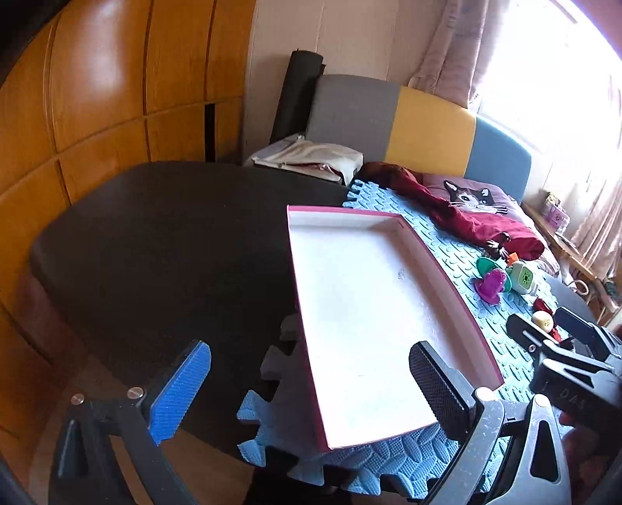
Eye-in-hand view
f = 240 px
(1) Estimate how far the spot at (179, 432) lies from the spot at (297, 69) in the physical scene.
Solution: 136.0 cm.
(2) Is the distance from the camera to the spot at (321, 258) greater than the distance to the spot at (388, 409)?
Solution: Yep.
(3) Let me check the distance from the spot at (436, 247) to the spot at (321, 258).
Solution: 22.1 cm.
